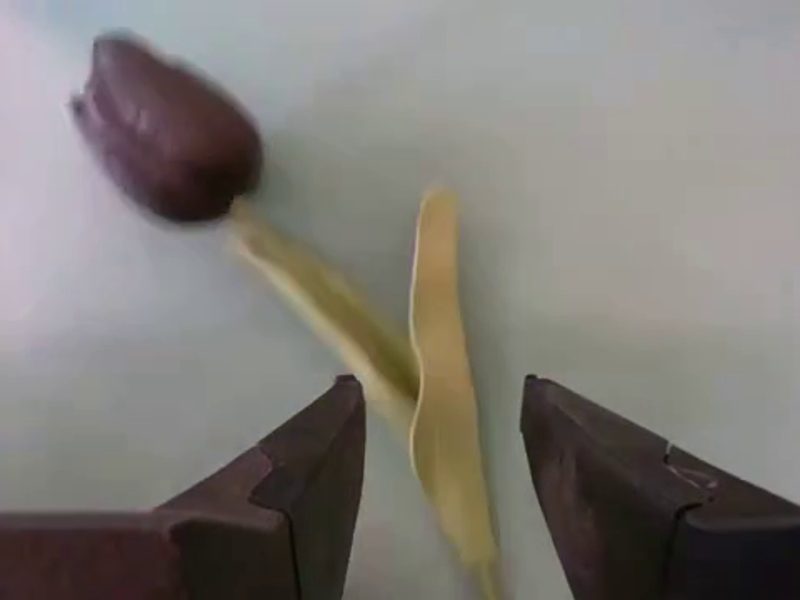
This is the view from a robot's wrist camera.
I need to move sideways to line up with the dark tulip-like bud near (169,130), and the move is 6.4 centimetres left.
Aligning the fingers with the dark tulip-like bud near (169,130), as seen in the wrist camera, takes a vertical move of 5.1 centimetres up.
The remaining forward travel before the fingers are even with the dark tulip-like bud near (169,130) is 3.5 centimetres.
